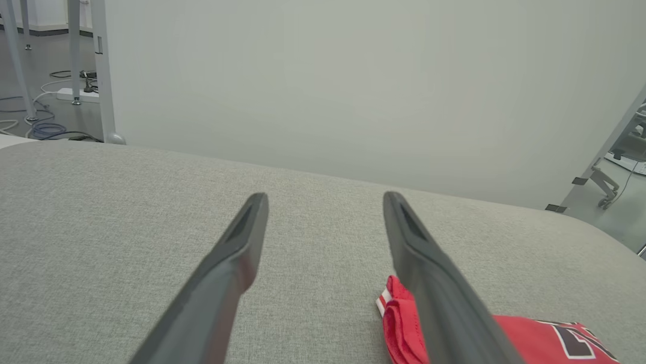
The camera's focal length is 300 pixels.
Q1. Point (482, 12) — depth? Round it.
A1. 57 centimeters.

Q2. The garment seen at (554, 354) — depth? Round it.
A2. 23 centimeters.

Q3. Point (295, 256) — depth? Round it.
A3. 30 centimeters.

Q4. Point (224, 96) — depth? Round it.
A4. 64 centimeters.

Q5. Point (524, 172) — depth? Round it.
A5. 76 centimeters.

